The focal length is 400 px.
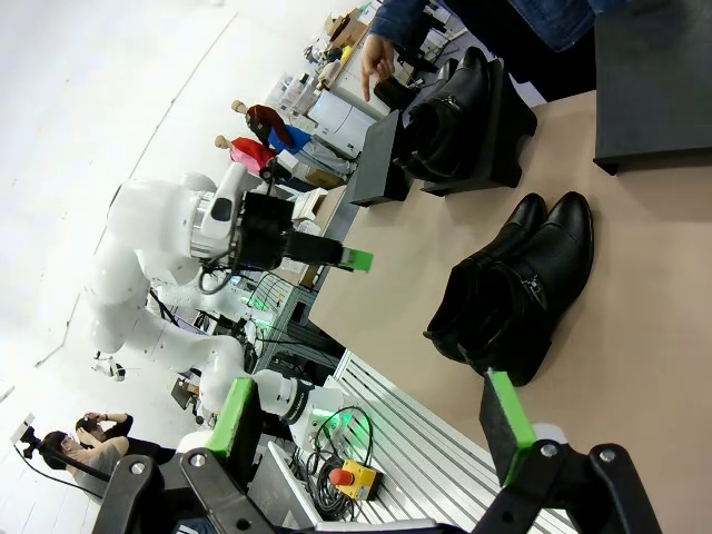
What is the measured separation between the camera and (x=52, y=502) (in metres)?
2.279

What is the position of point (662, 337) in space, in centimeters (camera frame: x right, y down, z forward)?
(31.2, 6.4, 32.4)

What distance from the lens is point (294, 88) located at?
12.446 ft

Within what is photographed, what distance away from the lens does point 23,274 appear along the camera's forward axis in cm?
294.6

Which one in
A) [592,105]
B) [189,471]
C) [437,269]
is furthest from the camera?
[437,269]

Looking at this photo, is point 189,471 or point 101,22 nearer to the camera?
point 189,471

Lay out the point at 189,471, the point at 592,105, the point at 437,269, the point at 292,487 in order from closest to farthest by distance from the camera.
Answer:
1. the point at 189,471
2. the point at 592,105
3. the point at 437,269
4. the point at 292,487

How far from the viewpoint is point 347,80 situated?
3629 mm

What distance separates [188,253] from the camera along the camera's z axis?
0.468 meters

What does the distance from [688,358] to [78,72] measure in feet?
14.666

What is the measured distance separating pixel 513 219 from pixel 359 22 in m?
3.767

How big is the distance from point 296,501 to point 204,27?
162.40 inches

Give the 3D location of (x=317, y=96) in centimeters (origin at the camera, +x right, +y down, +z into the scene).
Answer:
(-40.0, -182.5, 383.4)

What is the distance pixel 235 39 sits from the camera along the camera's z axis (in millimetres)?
3453

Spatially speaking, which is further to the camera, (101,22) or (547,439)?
(101,22)

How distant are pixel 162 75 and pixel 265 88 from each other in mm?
1050

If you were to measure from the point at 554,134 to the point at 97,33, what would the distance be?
4267 mm

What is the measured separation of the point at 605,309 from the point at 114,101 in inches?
161.64

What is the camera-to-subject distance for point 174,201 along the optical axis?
1.468ft

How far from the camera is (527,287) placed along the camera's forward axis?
0.435 meters

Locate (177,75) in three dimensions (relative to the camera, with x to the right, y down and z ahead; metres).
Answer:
(-1.737, -1.935, 3.305)

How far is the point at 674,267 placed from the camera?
0.339 metres
